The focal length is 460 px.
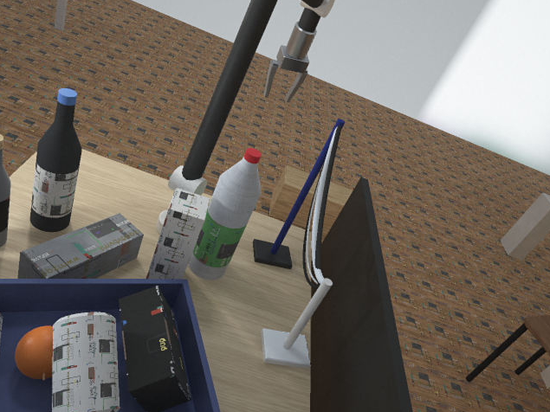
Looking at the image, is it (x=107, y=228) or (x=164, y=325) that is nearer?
(x=164, y=325)

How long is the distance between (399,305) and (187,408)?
1925 millimetres

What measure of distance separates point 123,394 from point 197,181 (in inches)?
17.32

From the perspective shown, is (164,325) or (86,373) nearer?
(86,373)

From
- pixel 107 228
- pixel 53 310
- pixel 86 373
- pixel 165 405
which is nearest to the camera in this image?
pixel 86 373

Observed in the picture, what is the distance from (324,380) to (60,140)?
0.700 metres

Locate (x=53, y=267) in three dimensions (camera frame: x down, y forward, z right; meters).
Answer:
(0.106, 0.792, -0.381)

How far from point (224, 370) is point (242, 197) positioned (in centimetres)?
32.2

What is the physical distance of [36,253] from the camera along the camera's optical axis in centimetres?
80.3

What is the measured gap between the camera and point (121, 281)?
2.686ft

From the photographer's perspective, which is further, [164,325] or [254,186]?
[254,186]

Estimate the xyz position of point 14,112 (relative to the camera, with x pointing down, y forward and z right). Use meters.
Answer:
(-0.512, 2.532, -1.433)

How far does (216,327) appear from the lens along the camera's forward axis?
913 millimetres

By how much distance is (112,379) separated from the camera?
0.639 m

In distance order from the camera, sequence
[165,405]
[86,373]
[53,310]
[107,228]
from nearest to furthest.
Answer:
[86,373] → [165,405] → [53,310] → [107,228]

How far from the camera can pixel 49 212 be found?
91.2 cm

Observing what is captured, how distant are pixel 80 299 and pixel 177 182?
30.8cm

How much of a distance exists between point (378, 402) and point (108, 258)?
551mm

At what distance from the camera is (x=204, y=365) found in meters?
0.750

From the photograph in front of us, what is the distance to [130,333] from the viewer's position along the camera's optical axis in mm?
726

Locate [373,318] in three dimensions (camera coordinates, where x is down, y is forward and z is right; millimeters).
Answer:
(207, 841, 180)

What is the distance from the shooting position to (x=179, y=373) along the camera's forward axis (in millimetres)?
712

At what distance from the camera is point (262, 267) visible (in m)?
1.104
